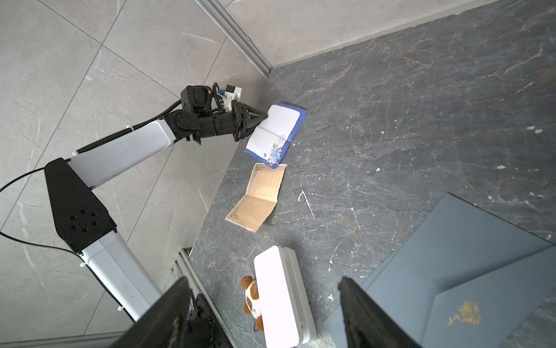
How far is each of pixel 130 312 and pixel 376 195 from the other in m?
0.456

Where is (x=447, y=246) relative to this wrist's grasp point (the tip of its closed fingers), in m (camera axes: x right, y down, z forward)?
(0.228, 0.035, 0.151)

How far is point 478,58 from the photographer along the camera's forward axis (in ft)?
0.979

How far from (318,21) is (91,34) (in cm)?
56.6

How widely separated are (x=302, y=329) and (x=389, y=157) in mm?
298

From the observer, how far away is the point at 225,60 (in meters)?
0.680

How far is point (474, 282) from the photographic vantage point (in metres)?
0.223

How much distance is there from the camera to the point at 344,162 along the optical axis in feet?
1.278

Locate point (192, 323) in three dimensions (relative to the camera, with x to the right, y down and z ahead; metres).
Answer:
(-0.176, 0.325, 0.457)

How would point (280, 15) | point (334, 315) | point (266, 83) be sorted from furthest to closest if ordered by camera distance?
point (266, 83)
point (280, 15)
point (334, 315)

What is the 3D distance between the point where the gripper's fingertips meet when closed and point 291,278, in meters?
0.277

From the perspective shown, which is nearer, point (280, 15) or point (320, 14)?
point (320, 14)

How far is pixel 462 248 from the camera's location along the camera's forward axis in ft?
0.781

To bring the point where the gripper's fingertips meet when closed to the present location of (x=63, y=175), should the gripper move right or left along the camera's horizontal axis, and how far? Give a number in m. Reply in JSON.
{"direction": "left", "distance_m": 0.298}

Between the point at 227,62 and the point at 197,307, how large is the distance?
717mm

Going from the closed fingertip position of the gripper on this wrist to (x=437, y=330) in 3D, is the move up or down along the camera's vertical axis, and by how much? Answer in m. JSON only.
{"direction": "down", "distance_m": 0.119}

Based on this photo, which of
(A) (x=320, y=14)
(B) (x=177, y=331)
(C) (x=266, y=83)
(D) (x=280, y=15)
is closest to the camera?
(B) (x=177, y=331)

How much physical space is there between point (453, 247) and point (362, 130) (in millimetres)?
224

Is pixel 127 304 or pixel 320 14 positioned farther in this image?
pixel 320 14

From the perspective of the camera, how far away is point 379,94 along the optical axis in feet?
1.283

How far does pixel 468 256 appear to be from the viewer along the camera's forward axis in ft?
0.763

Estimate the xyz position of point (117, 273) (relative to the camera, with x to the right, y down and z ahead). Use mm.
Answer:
(-244, 150, 317)

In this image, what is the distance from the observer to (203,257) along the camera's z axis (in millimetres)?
601

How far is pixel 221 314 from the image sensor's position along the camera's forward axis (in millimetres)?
466

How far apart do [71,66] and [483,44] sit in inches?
32.07

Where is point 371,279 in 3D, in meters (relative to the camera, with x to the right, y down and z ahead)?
(0.156, 0.147, 0.291)
